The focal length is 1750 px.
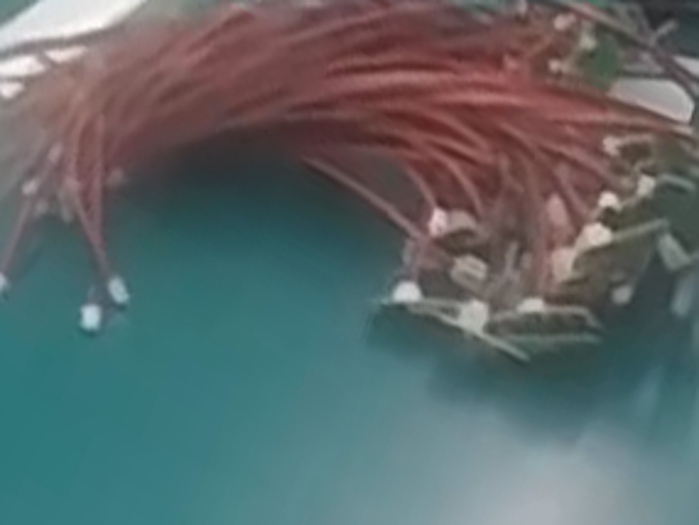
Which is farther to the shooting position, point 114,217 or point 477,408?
point 114,217

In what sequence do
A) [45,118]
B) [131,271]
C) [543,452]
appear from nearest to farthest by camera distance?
[543,452]
[131,271]
[45,118]

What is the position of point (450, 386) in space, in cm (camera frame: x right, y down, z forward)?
(2.9, 3.6, 51.1)

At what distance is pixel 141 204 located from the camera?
1.835ft

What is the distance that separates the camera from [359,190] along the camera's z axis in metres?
0.56

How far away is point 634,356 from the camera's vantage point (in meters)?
0.54

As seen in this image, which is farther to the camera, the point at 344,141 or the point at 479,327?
the point at 344,141

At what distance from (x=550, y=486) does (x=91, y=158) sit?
19.7 cm

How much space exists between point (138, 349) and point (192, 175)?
7.2cm

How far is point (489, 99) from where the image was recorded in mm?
564

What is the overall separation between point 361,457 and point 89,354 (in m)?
0.09

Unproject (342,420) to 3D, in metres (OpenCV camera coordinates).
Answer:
(-0.002, 0.045, 0.499)

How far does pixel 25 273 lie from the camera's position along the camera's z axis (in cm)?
54.5

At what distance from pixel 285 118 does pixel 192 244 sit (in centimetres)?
5.4

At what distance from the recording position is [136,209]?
0.56 meters

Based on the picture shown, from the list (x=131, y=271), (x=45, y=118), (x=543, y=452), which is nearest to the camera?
(x=543, y=452)

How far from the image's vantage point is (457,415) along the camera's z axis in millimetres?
502

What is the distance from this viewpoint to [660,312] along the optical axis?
56.1 cm

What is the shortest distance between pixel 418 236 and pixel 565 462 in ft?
0.30

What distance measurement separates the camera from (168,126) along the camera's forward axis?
0.58m

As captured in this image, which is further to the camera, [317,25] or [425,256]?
[317,25]

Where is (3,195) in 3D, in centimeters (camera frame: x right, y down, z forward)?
(-11.1, -2.1, 57.6)

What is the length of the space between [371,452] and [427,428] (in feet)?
0.06
